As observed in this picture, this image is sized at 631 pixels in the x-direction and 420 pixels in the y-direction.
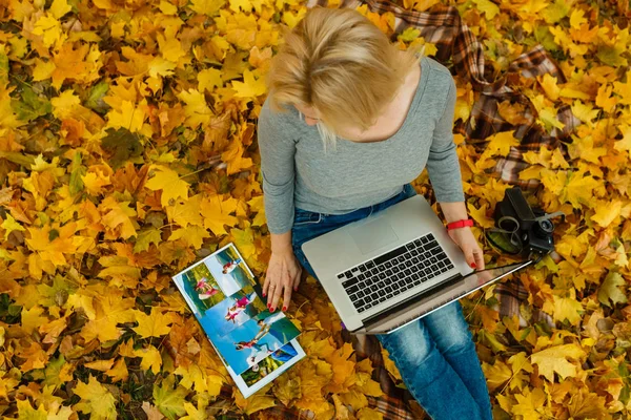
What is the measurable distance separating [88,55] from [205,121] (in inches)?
23.1

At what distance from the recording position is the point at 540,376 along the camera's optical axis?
1.87 metres

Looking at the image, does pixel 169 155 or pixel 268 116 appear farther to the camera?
pixel 169 155

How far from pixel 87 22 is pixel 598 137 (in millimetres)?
2427

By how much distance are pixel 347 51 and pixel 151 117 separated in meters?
1.26

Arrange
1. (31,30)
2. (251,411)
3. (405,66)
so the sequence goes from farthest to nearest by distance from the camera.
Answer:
(31,30)
(251,411)
(405,66)

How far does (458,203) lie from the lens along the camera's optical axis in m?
1.72

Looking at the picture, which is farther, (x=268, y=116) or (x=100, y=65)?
(x=100, y=65)

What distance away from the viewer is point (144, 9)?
2.17 m

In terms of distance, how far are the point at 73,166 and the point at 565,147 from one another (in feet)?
7.19

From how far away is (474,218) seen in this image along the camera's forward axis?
2.05 meters

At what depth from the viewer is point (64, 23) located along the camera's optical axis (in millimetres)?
2129

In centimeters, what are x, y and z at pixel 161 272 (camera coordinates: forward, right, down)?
(191, -63, 25)

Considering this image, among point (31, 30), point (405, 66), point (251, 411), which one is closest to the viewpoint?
point (405, 66)

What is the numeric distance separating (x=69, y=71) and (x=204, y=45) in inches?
23.2

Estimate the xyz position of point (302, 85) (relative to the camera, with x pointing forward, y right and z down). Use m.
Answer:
(1.04, -0.03, -0.28)

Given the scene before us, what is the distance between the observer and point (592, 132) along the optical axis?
2.19m

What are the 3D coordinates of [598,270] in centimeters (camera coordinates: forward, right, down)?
(199, 120, 26)

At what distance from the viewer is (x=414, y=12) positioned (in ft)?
7.56

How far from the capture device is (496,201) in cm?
210

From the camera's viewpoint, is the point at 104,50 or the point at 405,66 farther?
the point at 104,50

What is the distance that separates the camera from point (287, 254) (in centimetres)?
174

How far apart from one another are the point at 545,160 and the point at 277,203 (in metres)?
1.34
